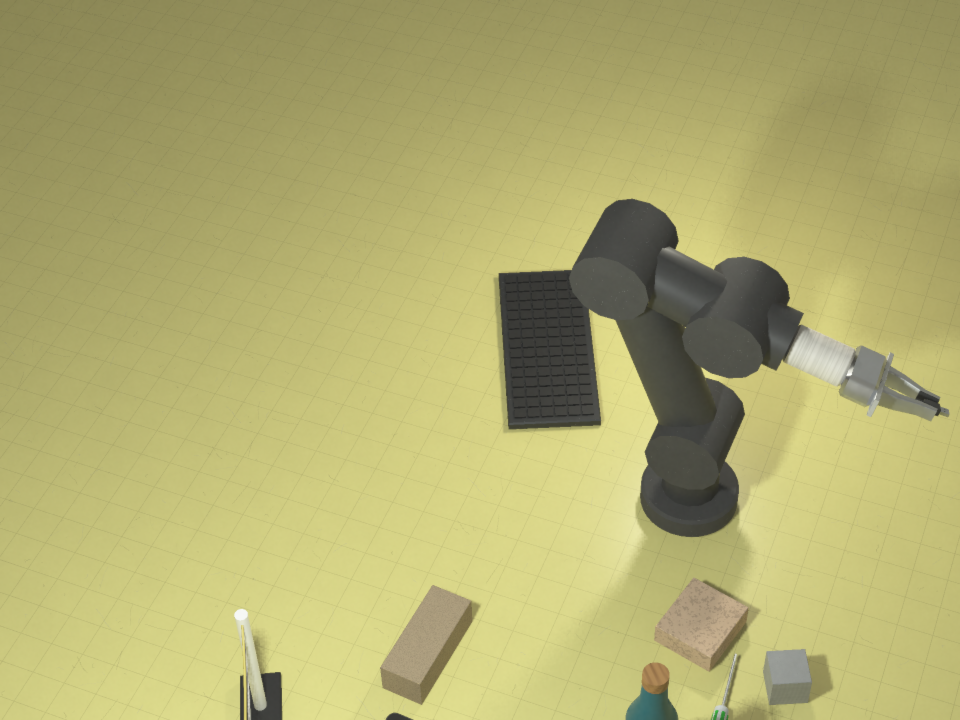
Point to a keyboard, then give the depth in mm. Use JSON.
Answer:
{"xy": [547, 352], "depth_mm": 2591}

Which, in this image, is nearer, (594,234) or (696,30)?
(594,234)

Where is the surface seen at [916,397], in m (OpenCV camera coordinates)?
(0.517, 0.044, 2.126)

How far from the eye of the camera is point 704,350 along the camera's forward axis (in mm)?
2131

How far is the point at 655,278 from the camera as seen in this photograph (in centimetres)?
211.2

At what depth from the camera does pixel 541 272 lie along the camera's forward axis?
2.706 meters

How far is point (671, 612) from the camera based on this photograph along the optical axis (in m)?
2.263

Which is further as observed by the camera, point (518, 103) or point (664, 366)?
point (518, 103)

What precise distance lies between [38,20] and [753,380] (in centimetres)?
146.9

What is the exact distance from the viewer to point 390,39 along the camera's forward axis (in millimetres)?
3122

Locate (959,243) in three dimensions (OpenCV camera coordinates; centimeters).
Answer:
(73.4, -17.8, 274.6)

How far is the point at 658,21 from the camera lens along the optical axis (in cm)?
313.8

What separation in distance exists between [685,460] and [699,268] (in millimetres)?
284

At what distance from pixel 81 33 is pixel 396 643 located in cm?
144.2

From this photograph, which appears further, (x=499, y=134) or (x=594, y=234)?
(x=499, y=134)

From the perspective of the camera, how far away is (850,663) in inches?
88.39

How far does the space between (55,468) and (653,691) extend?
3.149ft

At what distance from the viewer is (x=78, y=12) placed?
10.486ft
